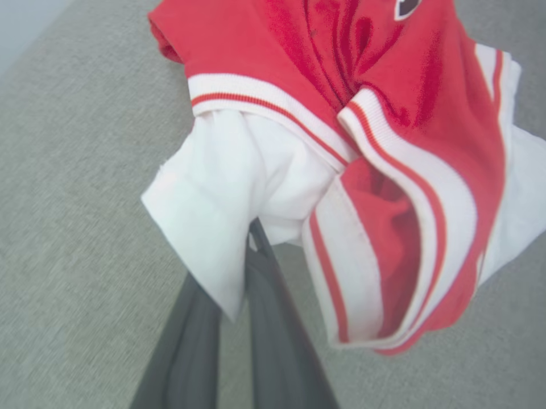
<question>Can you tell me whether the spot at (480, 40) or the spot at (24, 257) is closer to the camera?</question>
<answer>spot at (24, 257)</answer>
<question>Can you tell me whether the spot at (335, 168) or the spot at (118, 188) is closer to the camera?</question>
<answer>spot at (335, 168)</answer>
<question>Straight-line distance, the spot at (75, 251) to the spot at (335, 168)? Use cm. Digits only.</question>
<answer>16.5</answer>
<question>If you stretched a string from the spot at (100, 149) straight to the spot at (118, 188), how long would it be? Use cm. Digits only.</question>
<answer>3.5</answer>
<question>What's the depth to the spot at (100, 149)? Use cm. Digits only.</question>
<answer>18.3</answer>
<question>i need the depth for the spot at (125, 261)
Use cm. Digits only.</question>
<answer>16.4</answer>
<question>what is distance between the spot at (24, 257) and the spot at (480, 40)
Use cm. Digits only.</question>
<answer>37.3</answer>
